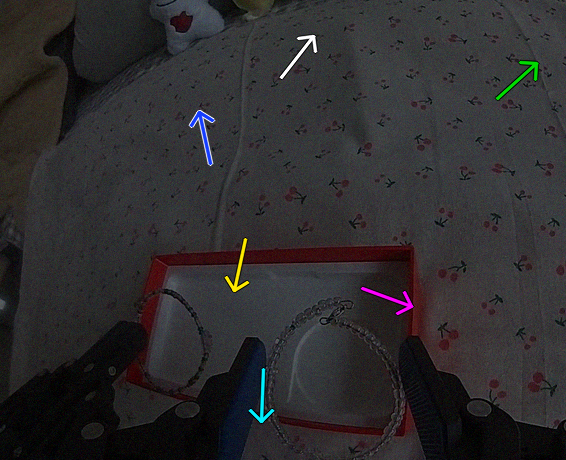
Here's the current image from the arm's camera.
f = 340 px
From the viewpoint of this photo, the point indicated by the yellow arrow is 204 mm away.
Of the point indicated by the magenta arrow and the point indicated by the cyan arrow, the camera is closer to the point indicated by the magenta arrow.
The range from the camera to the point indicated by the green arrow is 210 mm.
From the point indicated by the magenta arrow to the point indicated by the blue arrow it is 315 mm.
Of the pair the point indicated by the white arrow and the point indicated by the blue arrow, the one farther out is the point indicated by the blue arrow.
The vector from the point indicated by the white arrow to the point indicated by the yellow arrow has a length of 268 mm.
